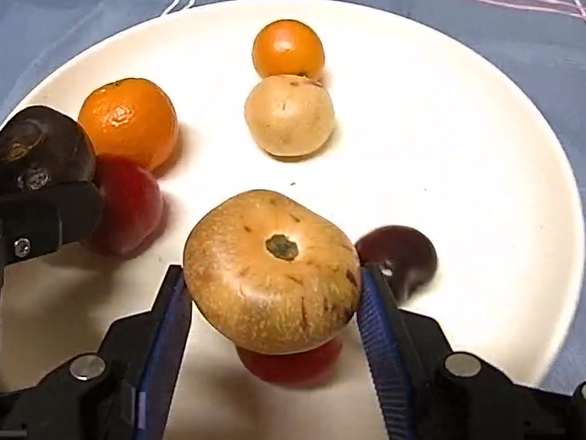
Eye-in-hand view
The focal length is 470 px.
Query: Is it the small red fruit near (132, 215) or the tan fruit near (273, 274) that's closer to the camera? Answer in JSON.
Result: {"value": "tan fruit"}
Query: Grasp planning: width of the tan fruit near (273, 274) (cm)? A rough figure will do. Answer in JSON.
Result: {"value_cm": 4}
